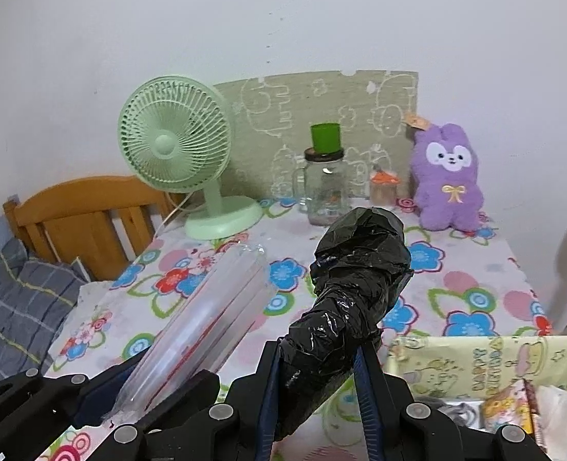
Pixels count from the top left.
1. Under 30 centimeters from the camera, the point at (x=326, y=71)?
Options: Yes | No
No
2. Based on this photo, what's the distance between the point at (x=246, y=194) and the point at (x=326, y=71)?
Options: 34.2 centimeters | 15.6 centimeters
34.2 centimeters
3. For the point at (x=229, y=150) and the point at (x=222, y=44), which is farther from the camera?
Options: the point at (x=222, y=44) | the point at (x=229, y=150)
the point at (x=222, y=44)
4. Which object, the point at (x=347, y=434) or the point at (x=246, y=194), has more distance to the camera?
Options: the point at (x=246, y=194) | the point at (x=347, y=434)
the point at (x=246, y=194)
